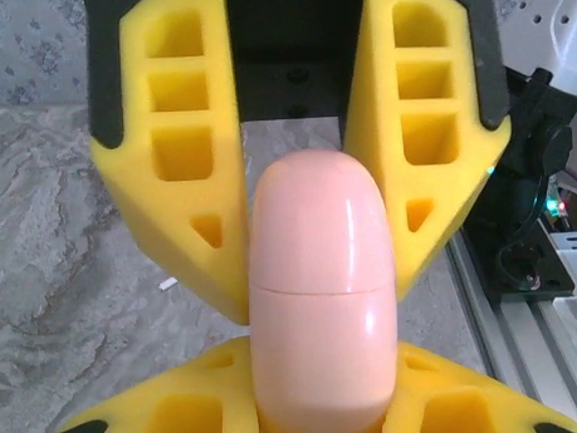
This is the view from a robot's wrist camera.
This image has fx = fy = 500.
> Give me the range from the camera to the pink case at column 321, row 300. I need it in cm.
That's 6.0 centimeters.
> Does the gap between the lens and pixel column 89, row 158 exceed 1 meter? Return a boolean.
False
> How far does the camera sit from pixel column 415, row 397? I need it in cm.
Roughly 6.8 centimeters from the viewpoint.
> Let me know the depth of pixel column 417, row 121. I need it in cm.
Depth: 9.1 centimeters.
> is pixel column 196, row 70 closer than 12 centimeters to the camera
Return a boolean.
True
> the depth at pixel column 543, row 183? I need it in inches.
That's 15.9 inches.
